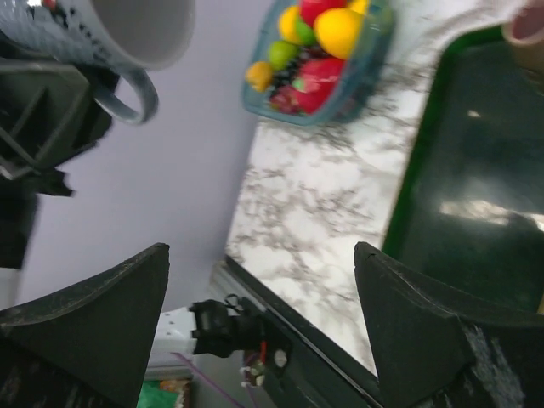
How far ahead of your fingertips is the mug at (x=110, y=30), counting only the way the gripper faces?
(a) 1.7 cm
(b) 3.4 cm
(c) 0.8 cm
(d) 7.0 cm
d

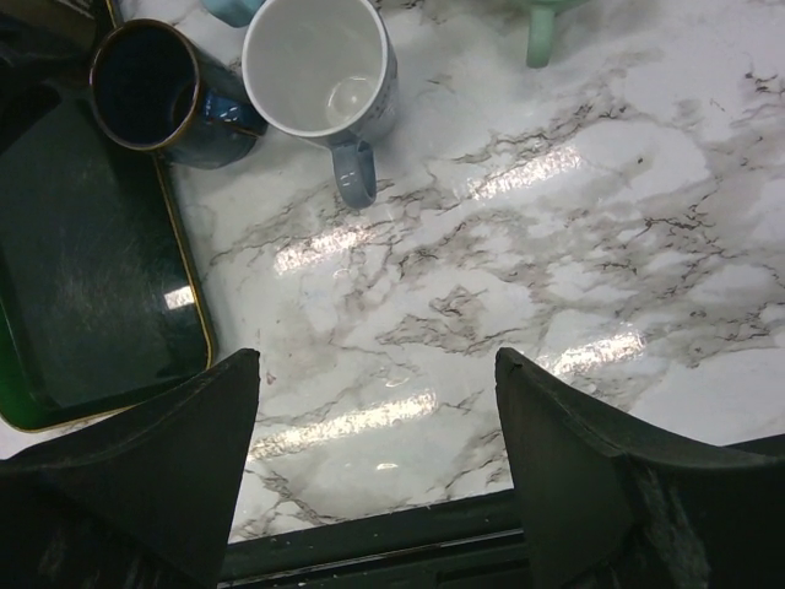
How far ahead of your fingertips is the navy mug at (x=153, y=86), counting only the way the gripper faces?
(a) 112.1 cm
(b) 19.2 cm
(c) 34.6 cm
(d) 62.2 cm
b

